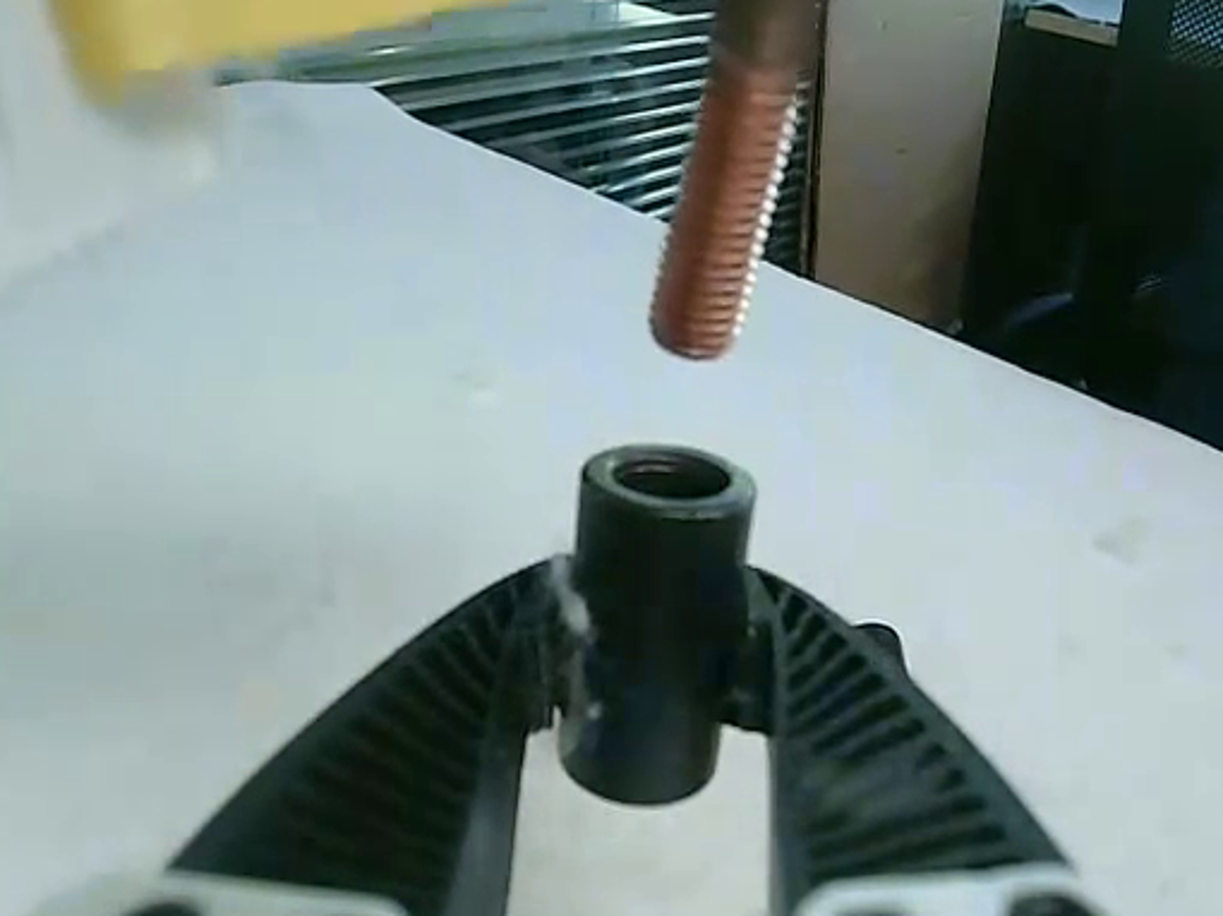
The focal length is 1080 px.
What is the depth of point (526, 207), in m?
0.545
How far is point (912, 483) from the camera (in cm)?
38.1
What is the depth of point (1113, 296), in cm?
71.9
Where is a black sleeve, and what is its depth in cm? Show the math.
Position in the image: (660, 586)
Endpoints: (643, 805), (656, 445)
Apparent span = sqrt((656 - 643)^2 + (805 - 445)^2) = 360 px
Physical span ≈ 4.3 cm
Depth = focal length * physical span / apparent span = 1080 * 4.3 / 360 = 12.9 cm
